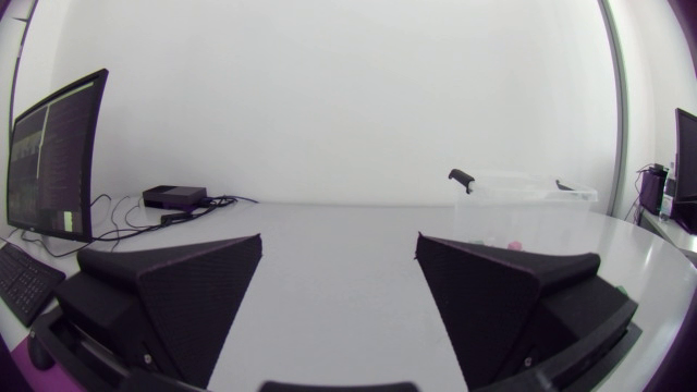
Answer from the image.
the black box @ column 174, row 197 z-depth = 26.9 inches
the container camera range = 11.3 inches
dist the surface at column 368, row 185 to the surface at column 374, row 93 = 11.7 inches
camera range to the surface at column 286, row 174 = 31.6 inches
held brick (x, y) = Not in this picture
